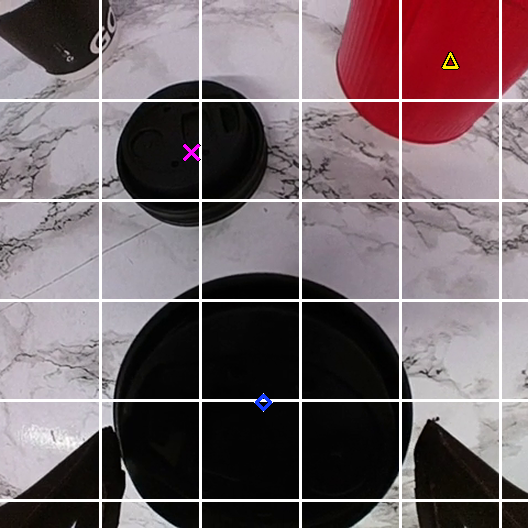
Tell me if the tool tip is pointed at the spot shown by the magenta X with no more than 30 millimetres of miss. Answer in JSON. {"value": false}
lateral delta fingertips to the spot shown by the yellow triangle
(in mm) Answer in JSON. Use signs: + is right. {"right_mm": 79}
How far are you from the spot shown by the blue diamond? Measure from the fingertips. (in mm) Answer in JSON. {"value_mm": 17}
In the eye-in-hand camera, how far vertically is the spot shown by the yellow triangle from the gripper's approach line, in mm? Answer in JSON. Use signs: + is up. {"up_mm": 106}
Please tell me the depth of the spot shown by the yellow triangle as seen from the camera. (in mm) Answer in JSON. {"value_mm": 135}
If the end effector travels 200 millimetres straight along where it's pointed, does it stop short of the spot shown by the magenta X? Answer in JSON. {"value": false}
